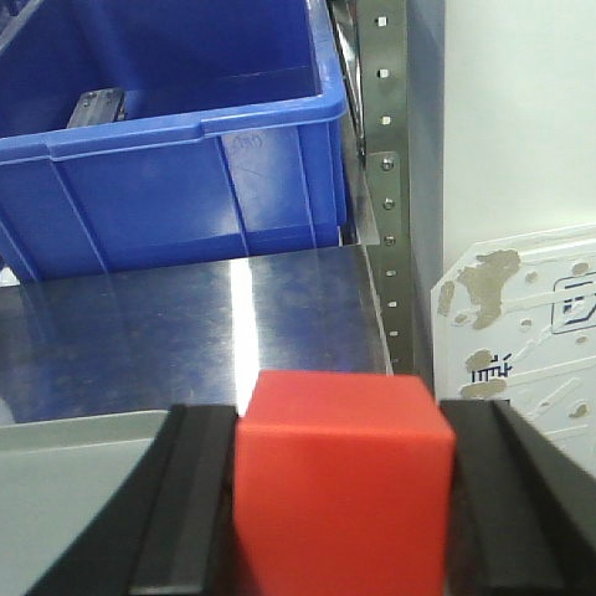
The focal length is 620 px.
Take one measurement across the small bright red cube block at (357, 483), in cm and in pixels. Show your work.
Physical size ~ 3.5 cm
Opposite edges: (234, 483), (452, 483)
Size in the image = 452 - 234 = 218 px
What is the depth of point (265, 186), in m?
0.533
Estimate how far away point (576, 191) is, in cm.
81.3
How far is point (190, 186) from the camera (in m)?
0.528
